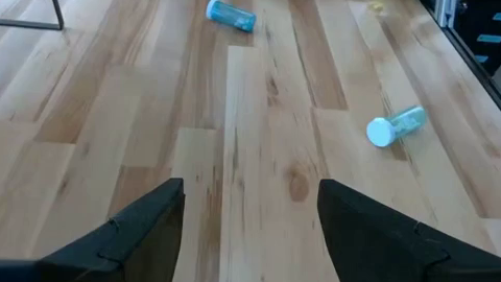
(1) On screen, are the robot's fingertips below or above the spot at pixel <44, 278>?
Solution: In the photo, the robot's fingertips are above the spot at pixel <44, 278>.
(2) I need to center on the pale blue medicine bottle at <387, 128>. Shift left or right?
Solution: Right, judging by the image.
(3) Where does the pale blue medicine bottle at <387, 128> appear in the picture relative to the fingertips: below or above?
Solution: In the picture, the pale blue medicine bottle at <387, 128> is above the fingertips.
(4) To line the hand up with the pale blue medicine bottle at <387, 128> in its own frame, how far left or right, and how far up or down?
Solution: You'd move 139mm right and 45mm down.
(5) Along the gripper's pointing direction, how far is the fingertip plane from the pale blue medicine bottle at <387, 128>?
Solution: Around 201mm forward.
